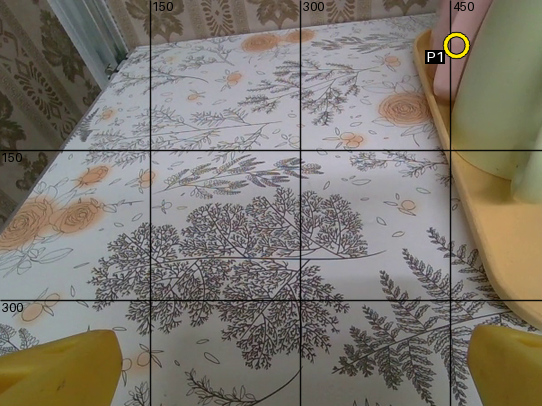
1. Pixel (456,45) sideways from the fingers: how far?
0.097 m right.
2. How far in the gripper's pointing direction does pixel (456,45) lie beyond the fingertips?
Approximately 0.156 m.
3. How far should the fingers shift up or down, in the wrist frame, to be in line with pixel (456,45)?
0.073 m up.
